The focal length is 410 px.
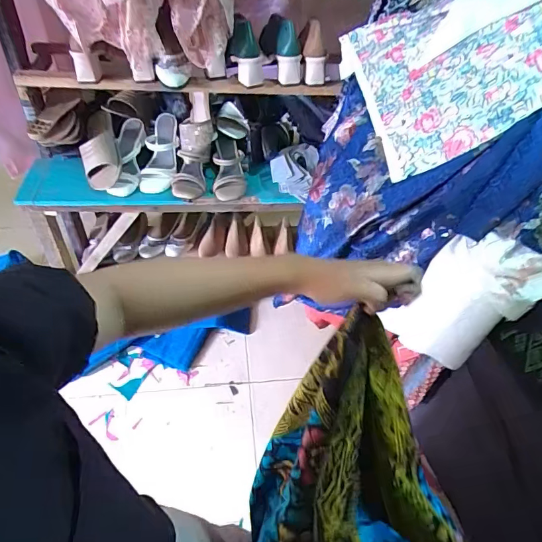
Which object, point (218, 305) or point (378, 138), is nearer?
point (218, 305)

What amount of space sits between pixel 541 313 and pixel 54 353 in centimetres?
60.7

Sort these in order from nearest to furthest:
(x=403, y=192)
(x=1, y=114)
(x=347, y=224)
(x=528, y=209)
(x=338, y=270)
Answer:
1. (x=338, y=270)
2. (x=528, y=209)
3. (x=403, y=192)
4. (x=347, y=224)
5. (x=1, y=114)

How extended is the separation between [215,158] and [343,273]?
2.655 feet

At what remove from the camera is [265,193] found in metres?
1.101

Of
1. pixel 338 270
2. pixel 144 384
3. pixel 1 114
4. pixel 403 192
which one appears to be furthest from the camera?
pixel 144 384

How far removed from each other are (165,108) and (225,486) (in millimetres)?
1144

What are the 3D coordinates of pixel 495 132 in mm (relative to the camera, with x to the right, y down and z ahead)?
(338, -208, 618)

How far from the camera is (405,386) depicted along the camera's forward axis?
3.368ft

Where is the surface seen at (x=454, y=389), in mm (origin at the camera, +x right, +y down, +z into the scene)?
(485, 313, 1090)

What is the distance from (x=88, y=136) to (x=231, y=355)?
0.858m

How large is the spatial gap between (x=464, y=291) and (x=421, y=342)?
144 millimetres

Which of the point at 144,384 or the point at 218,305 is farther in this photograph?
the point at 144,384

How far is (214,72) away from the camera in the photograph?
98.8cm

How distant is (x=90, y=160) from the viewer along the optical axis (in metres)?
1.111

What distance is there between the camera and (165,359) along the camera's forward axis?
1.444m

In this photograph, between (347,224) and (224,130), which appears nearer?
(347,224)

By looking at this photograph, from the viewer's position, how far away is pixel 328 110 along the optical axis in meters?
1.081

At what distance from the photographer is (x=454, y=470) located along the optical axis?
0.953 meters

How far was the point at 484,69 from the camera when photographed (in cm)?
65.7

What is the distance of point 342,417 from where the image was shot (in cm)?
45.4

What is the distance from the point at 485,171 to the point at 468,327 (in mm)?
249

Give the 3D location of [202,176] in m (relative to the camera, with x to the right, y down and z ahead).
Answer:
(-0.191, -0.262, 1.144)
